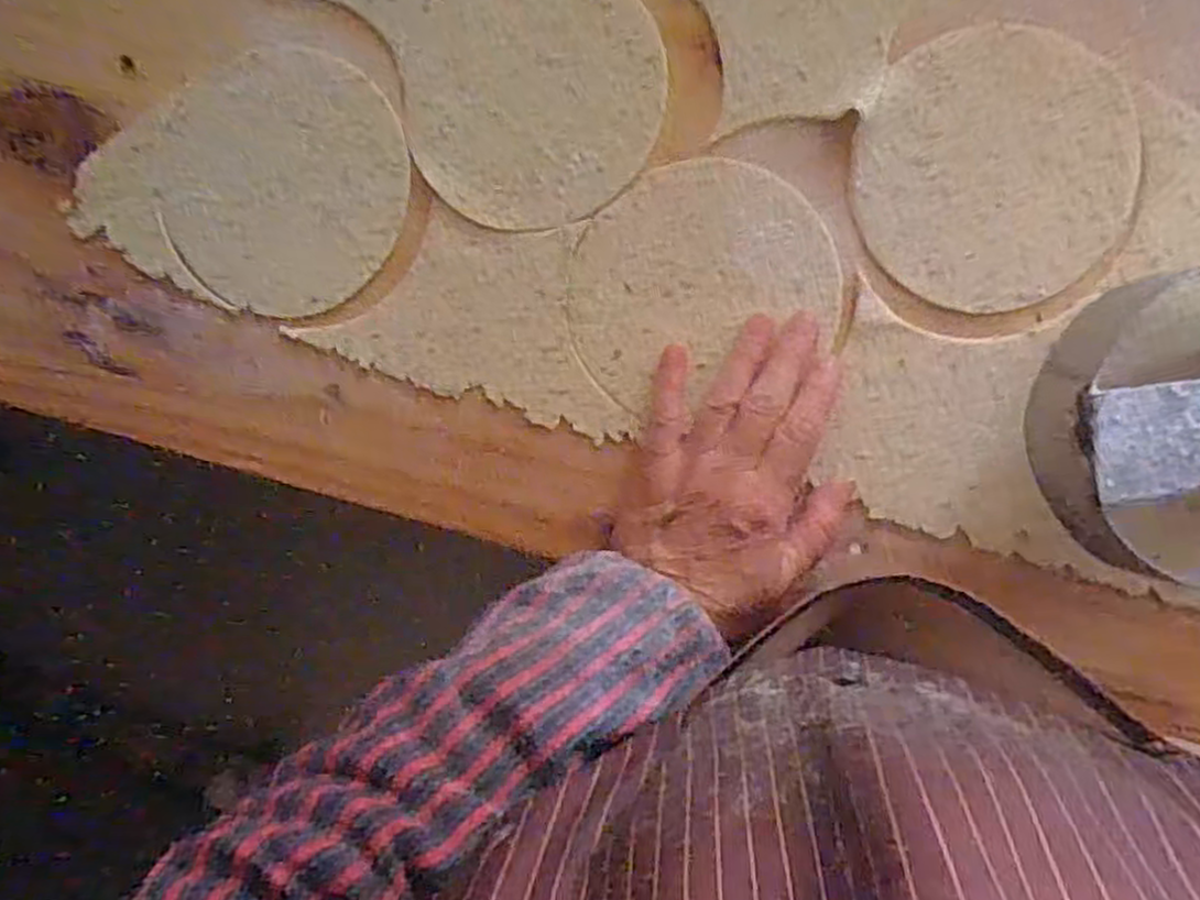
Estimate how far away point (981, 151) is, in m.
0.404
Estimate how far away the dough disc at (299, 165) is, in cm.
45.0
